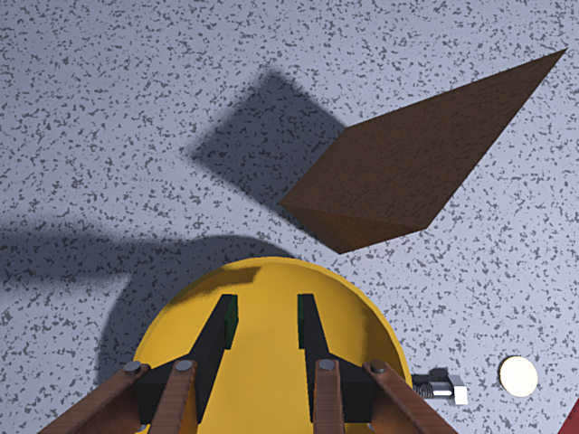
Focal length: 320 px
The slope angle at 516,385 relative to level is 0°.
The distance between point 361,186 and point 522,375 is 17.7 cm.
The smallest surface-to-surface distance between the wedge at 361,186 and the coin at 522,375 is 12.4 cm.
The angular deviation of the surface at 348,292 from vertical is 21°.
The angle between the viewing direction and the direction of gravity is 10°.
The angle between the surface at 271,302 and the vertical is 60°.
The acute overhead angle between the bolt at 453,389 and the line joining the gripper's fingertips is 1°.
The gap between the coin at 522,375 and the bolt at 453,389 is 3.0 cm.
